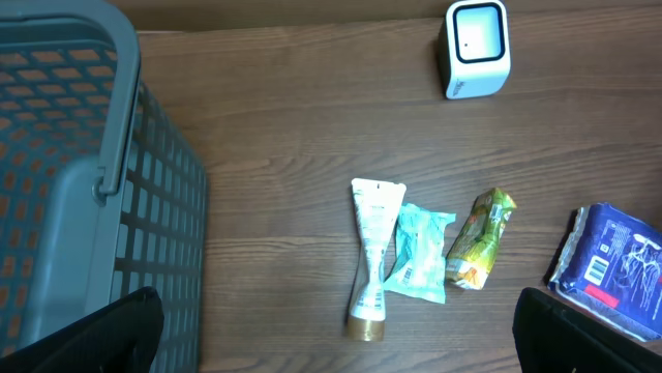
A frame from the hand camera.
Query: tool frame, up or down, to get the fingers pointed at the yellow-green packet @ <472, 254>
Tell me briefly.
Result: Move down.
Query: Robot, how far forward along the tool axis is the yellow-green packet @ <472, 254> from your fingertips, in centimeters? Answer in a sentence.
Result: Measured along the approach axis, the fingertips are short of the yellow-green packet @ <472, 254> by 27.3 cm.
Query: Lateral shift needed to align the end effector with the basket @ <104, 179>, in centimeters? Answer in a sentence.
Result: Lining my fingers up with the basket @ <104, 179> takes a sideways move of 15.5 cm to the left.
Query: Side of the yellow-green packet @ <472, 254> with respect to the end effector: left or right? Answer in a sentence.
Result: Horizontally, the yellow-green packet @ <472, 254> is offset from the gripper to the right.
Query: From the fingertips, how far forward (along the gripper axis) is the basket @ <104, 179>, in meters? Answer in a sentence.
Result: Along the gripper's pointing direction, the basket @ <104, 179> lies ahead of the fingertips by 0.136 m.
